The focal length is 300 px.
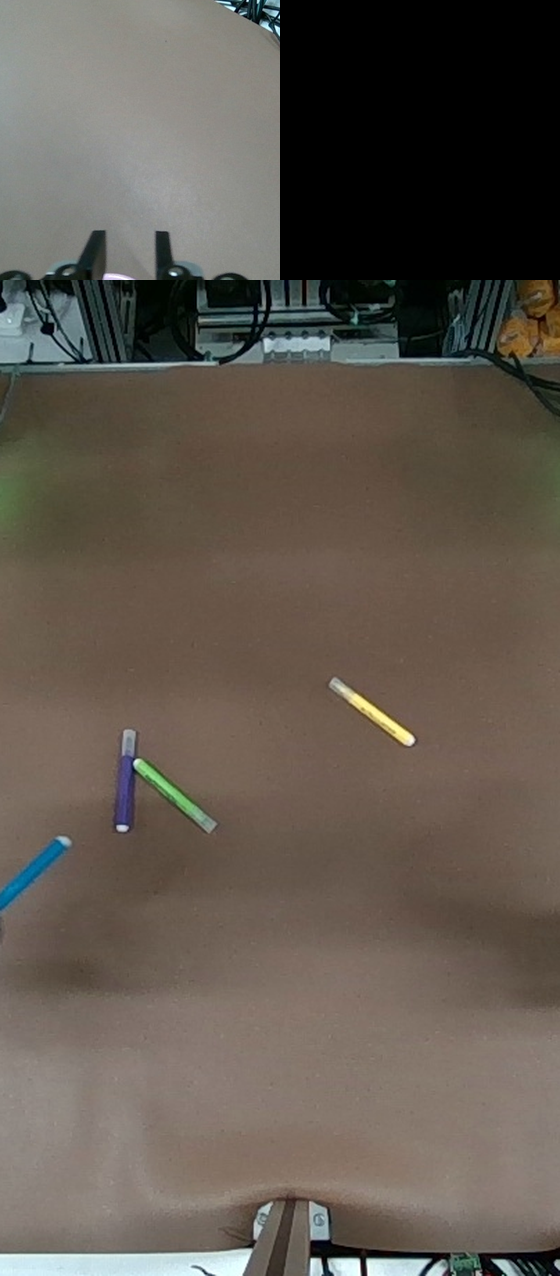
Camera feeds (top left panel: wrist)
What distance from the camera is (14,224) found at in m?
0.353

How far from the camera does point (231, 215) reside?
0.294m

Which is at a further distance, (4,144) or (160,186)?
(4,144)

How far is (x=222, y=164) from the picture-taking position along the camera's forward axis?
0.321m

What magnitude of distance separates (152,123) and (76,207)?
132mm

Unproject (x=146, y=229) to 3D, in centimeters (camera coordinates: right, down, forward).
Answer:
(0.6, 9.2, 30.9)

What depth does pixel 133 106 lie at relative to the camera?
1.261ft

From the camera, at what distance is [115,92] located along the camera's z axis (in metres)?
0.403

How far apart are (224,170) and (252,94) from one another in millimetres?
99

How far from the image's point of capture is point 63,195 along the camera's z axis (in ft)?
1.154

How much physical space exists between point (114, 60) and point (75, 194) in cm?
19.6

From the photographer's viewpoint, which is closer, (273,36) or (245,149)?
(245,149)

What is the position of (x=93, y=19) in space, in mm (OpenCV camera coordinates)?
(-73, -188, 480)

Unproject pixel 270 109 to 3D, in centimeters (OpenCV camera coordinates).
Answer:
(14.7, -3.4, 33.5)

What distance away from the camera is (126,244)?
1.009 feet

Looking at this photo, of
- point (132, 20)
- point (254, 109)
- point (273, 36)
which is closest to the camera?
point (254, 109)

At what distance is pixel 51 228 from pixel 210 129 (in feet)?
0.688

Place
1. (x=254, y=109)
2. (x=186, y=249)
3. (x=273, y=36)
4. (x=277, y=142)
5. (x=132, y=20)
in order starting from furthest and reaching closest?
(x=132, y=20) → (x=273, y=36) → (x=254, y=109) → (x=277, y=142) → (x=186, y=249)

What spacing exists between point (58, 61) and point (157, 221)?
0.285 metres

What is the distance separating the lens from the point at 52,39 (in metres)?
0.483

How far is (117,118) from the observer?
0.382 meters

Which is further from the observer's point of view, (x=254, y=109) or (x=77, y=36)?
(x=77, y=36)

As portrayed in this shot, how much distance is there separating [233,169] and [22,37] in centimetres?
40.1
